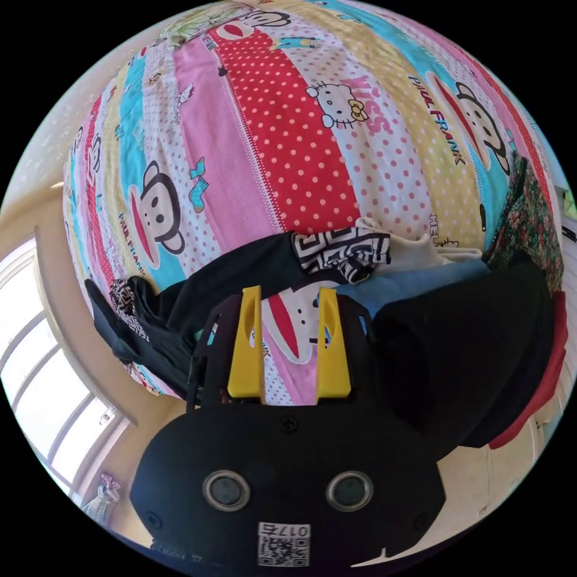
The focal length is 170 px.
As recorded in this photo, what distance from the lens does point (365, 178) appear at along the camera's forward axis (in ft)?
0.488

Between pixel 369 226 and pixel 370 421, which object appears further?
pixel 369 226

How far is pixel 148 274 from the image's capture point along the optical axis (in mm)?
288

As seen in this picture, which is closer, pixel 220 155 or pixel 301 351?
pixel 220 155

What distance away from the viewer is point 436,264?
6.19 inches

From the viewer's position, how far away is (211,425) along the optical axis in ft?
0.137

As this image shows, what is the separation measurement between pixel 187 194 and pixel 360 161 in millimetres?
242

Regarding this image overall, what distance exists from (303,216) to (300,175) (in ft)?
0.163

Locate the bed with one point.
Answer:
[288,138]

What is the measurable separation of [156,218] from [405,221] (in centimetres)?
38.7

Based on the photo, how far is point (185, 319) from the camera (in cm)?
29.5

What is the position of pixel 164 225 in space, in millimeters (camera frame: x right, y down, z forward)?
(-215, -121, 233)

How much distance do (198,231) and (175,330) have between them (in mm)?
224

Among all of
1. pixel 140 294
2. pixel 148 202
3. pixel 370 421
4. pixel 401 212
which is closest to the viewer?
pixel 370 421

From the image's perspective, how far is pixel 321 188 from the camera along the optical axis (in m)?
0.166

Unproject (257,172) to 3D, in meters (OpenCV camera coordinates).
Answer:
(-0.037, -0.149, 0.172)

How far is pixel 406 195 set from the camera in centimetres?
14.6

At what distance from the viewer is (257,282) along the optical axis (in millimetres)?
233
